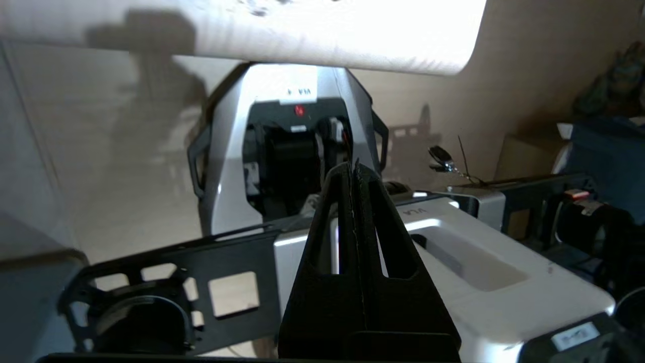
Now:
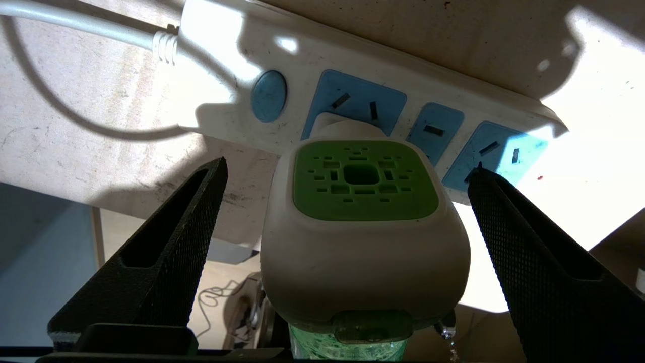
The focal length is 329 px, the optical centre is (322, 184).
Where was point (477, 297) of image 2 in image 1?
[445, 51]
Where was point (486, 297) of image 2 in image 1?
[450, 50]
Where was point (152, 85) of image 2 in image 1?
out of view
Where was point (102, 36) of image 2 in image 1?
out of view
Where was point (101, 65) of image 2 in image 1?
out of view
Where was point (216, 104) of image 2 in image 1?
out of view
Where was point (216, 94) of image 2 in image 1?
out of view
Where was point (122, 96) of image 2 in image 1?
out of view
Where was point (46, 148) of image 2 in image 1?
out of view
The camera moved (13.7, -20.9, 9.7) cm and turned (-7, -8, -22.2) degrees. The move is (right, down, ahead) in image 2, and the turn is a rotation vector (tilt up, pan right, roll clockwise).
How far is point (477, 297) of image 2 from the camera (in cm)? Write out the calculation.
Match in image 1: (445, 51)
Lens distortion: small
With the camera's turn undone = (445, 51) rotated by (7, 8, 22.2) degrees = (564, 65)
Disparity in y = 65 - 297 = -232 px
Pixels from centre = 65 - 184 = -119 px
Depth = (focal length * move down - pixels from centre * move ahead) / disparity = (329 * (-20.9) - (-119) * 9.7) / (-232) = (-6876.1 - (-1154.3)) / (-232) = -5721.8 / (-232) = 24.7 cm
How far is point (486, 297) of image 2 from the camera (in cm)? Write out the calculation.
Match in image 1: (450, 50)
Lens distortion: small
With the camera's turn undone = (450, 50) rotated by (7, 8, 22.2) degrees = (570, 66)
Disparity in y = 66 - 297 = -231 px
Pixels from centre = 66 - 184 = -118 px
Depth = (focal length * move down - pixels from centre * move ahead) / disparity = (329 * (-20.9) - (-118) * 9.7) / (-231) = (-6876.1 - (-1144.6)) / (-231) = -5731.5 / (-231) = 24.8 cm
